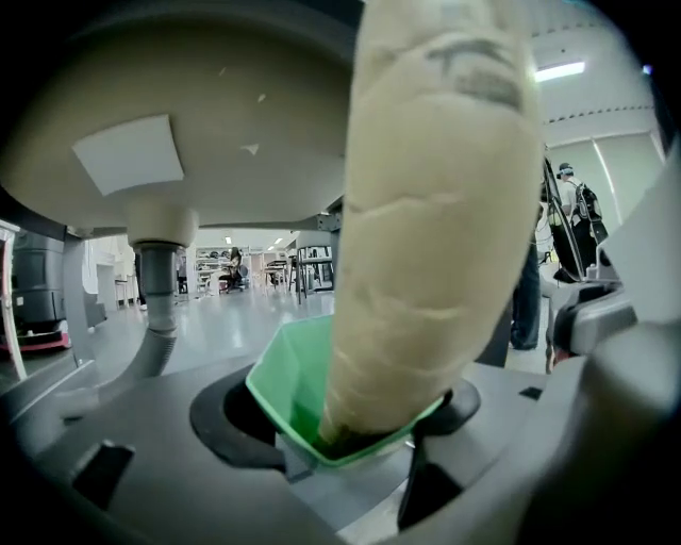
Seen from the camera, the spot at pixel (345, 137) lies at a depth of 112 mm.
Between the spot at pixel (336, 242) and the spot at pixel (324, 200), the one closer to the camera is the spot at pixel (324, 200).
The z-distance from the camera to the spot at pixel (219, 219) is 166 mm.
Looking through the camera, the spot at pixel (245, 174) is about 114 mm away.
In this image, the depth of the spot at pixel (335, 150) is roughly 122 mm.
